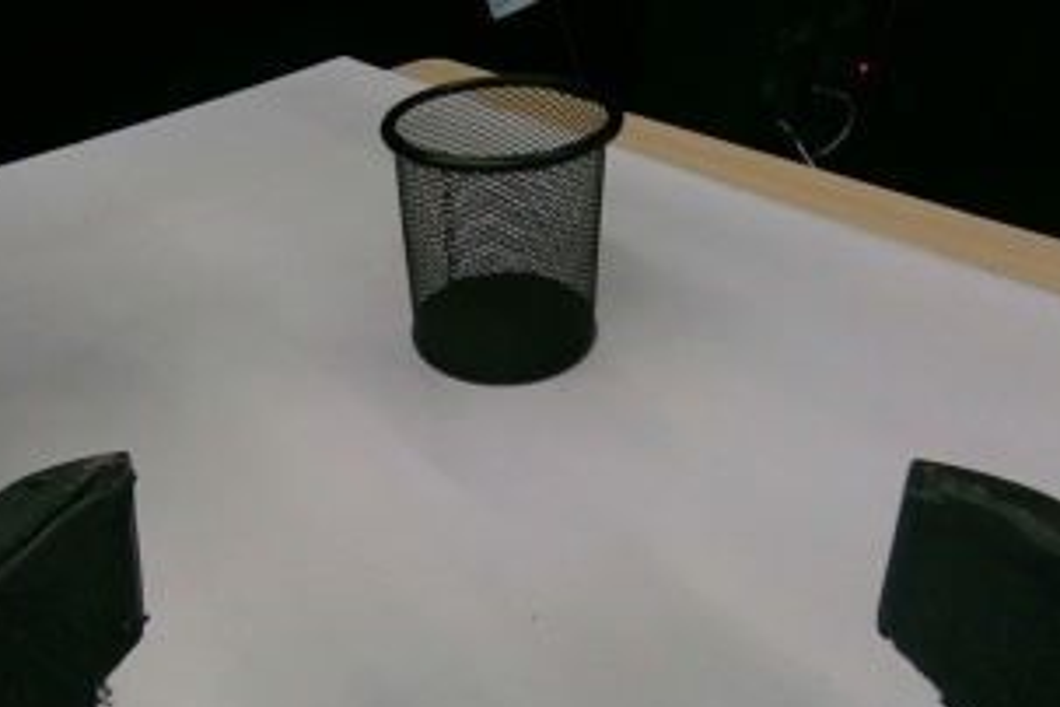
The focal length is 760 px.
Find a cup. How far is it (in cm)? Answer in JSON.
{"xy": [498, 229], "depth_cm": 27.5}
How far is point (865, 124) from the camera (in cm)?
143.5
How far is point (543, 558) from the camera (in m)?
0.251
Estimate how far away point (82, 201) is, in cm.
49.3
